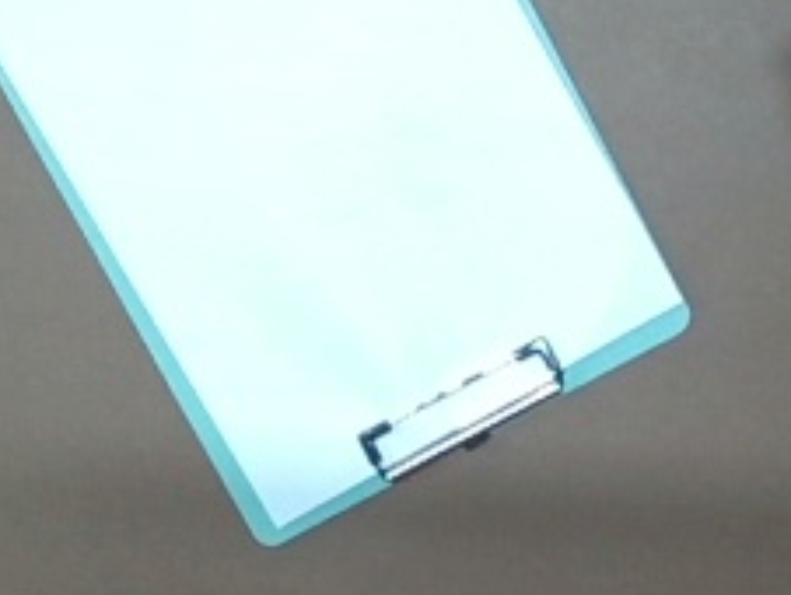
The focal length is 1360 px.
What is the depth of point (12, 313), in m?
0.617
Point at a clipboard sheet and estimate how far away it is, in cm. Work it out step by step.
Position in the image: (264, 43)
Edges: (93, 243), (530, 5)
Apparent size = sqrt((530 - 93)^2 + (243 - 5)^2) = 498 px
True size ≈ 22.0 cm
Depth = focal length * true size / apparent size = 1360 * 22.0 / 498 = 60.1 cm
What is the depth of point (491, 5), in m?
0.591
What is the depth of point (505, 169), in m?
0.599
